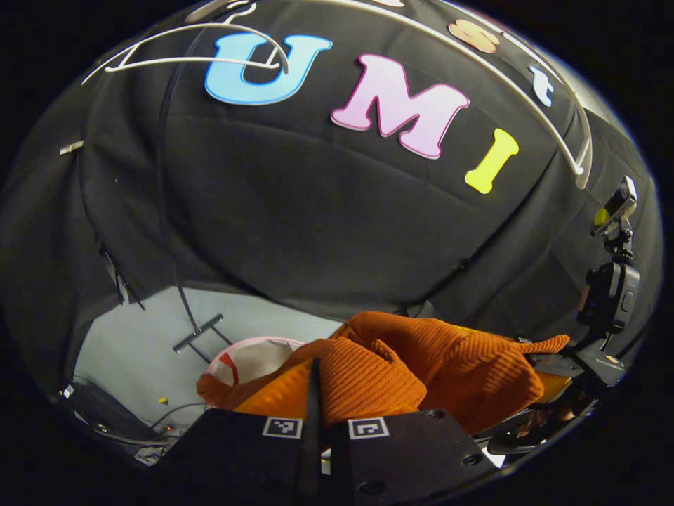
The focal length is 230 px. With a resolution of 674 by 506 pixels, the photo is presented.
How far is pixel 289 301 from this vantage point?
1.085 m

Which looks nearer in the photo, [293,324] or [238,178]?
[238,178]

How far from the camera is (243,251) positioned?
2.651 ft

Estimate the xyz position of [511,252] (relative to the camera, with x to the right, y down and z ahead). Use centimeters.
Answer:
(69.7, -0.6, 69.8)

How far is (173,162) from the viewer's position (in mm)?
508

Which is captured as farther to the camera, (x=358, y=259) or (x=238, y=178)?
(x=358, y=259)

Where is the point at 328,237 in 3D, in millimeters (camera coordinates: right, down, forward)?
(-28, -63, 783)

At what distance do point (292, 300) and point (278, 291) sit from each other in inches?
3.96

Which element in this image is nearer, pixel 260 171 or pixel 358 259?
pixel 260 171

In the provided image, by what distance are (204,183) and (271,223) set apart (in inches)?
10.66

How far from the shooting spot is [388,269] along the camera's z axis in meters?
0.905

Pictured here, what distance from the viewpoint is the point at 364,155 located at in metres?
0.572

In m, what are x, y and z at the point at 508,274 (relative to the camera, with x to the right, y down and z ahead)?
(0.703, 0.094, 0.718)

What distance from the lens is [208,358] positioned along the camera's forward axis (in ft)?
2.666

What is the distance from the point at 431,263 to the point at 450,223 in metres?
0.236

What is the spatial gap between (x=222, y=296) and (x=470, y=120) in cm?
138.8

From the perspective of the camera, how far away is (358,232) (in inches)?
30.46

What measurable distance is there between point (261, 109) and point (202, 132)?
0.183 metres

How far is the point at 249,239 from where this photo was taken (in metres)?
0.765

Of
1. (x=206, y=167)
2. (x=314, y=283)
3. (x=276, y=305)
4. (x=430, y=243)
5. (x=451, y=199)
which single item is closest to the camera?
(x=206, y=167)

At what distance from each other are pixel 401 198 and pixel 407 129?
24.9cm

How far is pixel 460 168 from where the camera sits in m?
0.575

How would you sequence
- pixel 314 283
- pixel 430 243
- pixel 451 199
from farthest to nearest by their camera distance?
1. pixel 314 283
2. pixel 430 243
3. pixel 451 199
